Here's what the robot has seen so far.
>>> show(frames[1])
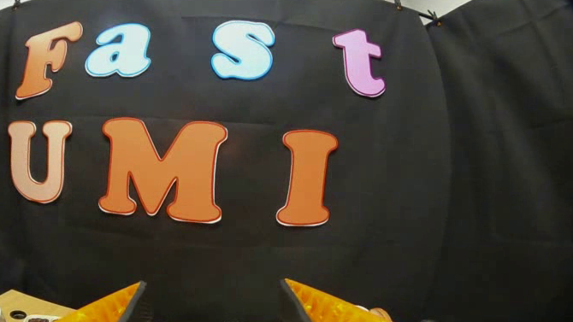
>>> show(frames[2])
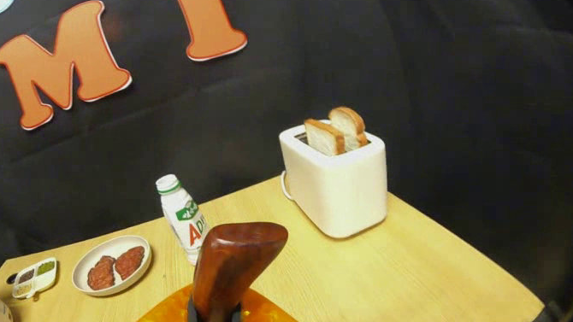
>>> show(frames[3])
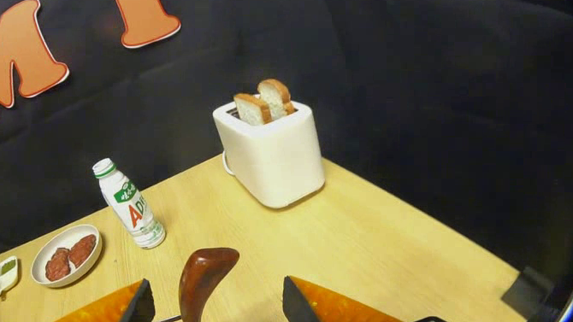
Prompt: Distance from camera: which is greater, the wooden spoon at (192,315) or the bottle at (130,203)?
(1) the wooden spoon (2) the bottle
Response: (2)

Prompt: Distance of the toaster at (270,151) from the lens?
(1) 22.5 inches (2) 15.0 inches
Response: (2)

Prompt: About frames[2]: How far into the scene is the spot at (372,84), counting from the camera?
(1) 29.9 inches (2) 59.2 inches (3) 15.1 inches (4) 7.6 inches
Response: (1)

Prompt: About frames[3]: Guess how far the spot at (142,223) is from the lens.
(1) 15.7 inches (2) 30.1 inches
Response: (1)

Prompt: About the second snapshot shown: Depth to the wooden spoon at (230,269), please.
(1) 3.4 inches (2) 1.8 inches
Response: (1)

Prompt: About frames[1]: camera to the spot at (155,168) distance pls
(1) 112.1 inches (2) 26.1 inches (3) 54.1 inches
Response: (2)

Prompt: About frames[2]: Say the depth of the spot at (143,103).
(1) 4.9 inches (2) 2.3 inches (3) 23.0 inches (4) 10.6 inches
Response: (3)

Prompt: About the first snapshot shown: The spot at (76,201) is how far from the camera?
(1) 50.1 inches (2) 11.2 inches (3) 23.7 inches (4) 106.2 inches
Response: (3)

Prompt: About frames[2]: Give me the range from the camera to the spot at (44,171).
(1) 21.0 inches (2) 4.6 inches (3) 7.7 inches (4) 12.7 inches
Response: (1)

